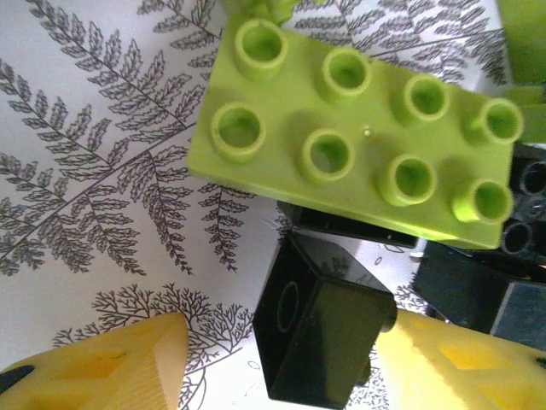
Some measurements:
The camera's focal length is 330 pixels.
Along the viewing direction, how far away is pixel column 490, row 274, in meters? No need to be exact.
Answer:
0.08 meters
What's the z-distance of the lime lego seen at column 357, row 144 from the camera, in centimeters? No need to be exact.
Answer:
6 centimeters
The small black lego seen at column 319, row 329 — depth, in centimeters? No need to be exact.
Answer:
7 centimeters
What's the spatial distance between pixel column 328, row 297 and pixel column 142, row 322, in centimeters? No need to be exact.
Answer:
5 centimeters
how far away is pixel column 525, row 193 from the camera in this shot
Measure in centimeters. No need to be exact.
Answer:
8 centimeters
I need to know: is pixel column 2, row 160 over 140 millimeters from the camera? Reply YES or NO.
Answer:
NO
